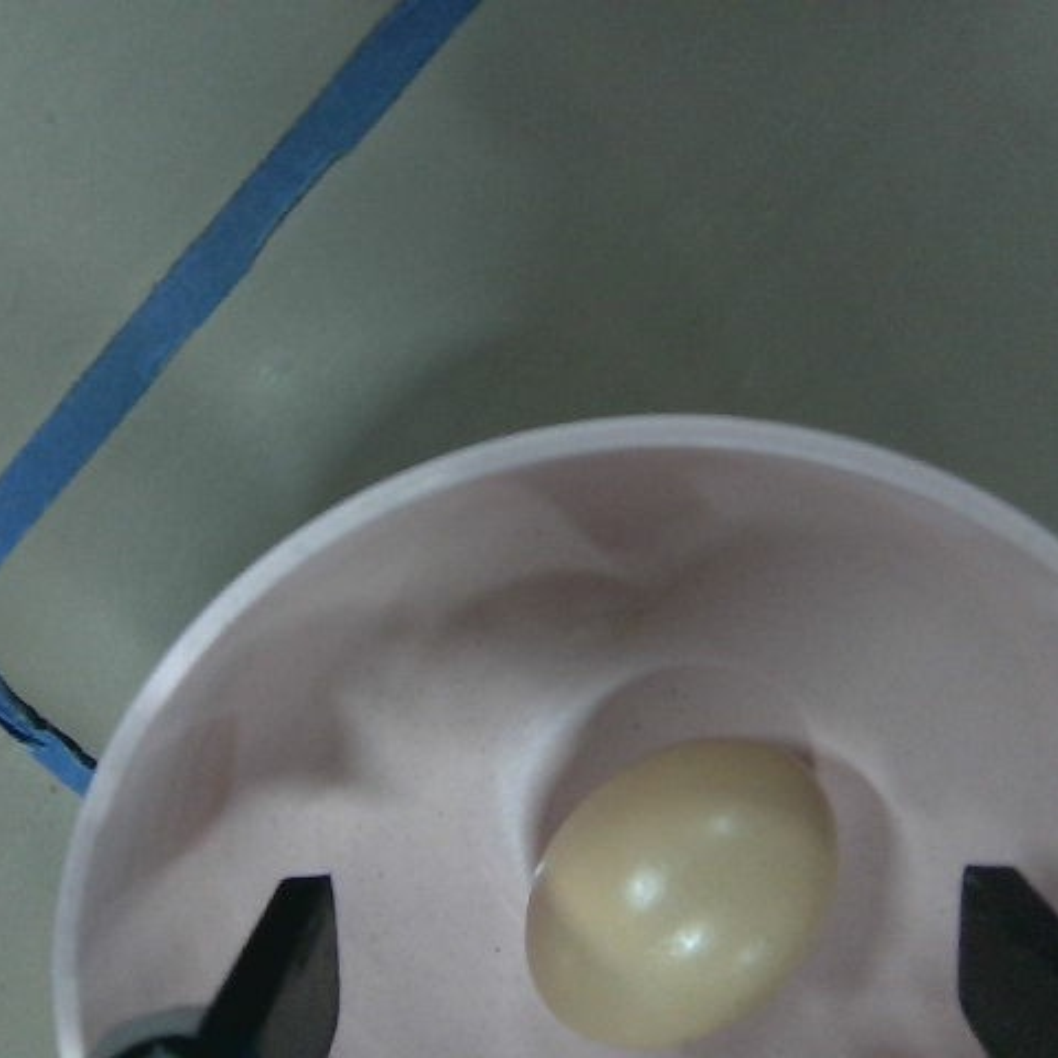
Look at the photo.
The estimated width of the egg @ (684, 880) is 56 mm.
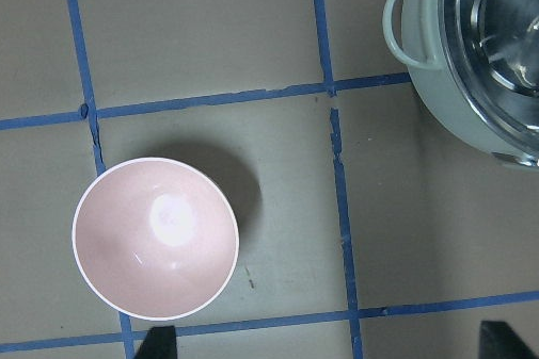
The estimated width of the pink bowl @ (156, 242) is 148 mm.
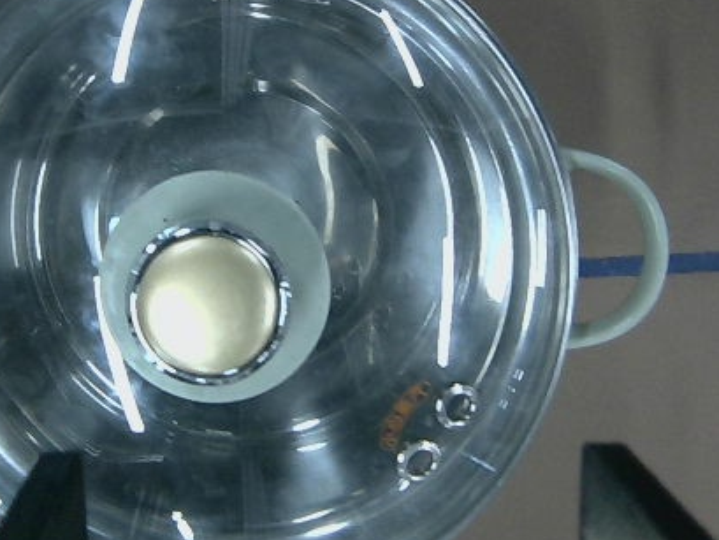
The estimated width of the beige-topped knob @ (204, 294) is 39 mm.
